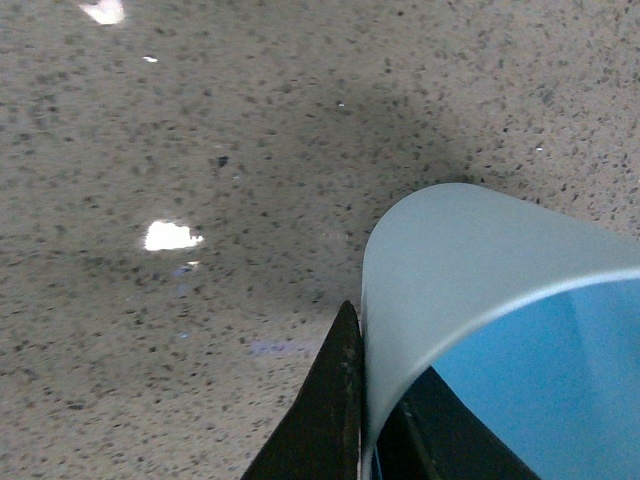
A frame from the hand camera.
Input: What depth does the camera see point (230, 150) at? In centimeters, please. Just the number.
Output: 12.8
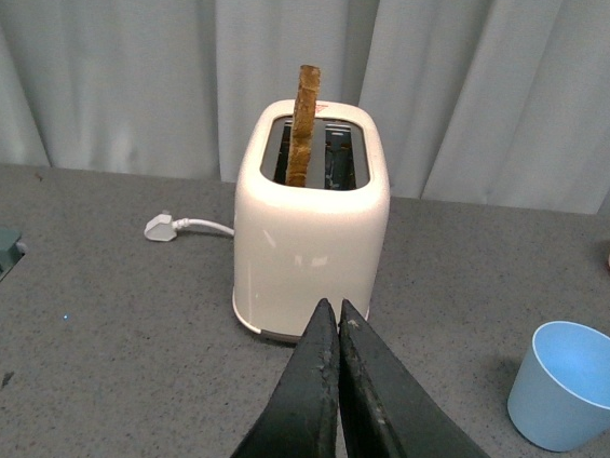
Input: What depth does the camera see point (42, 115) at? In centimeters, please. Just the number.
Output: 62.2
